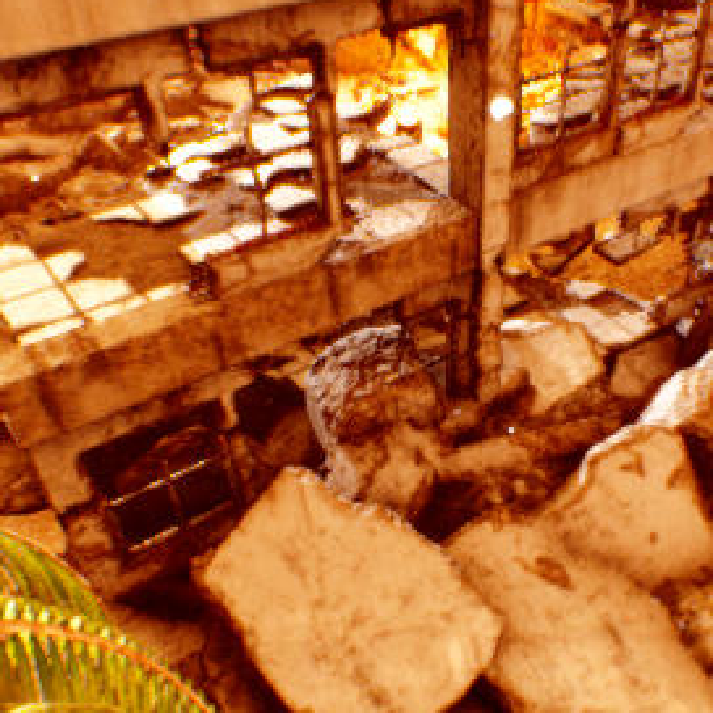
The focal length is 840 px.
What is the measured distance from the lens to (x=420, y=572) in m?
8.15

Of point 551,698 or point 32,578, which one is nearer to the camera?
point 32,578

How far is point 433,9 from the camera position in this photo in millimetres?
7488

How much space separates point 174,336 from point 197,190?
2.64 m

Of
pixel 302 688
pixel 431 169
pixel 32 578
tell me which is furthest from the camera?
pixel 431 169

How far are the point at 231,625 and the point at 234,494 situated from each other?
5.66 ft

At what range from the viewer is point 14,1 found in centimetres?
581

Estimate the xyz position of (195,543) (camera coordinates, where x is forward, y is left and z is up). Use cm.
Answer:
(923, 168, -207)

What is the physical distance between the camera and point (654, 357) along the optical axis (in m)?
12.0

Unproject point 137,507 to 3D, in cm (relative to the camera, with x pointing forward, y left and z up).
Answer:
(1004, 247, -180)

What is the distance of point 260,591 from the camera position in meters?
7.88

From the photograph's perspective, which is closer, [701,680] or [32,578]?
[32,578]

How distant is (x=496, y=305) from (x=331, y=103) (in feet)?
10.5

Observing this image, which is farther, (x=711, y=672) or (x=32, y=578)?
(x=711, y=672)

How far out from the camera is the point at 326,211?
8.00m

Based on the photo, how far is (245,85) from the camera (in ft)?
67.1

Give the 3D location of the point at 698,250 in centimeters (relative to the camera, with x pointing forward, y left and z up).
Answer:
(1388, -590, 178)

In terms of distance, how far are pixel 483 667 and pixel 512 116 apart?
5330 mm

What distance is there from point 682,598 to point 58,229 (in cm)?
788

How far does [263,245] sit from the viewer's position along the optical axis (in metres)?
7.85

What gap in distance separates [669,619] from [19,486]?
8.40 m

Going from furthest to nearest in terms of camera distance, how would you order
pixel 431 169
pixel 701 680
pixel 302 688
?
pixel 431 169, pixel 701 680, pixel 302 688

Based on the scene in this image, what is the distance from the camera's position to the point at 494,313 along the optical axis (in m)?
9.65
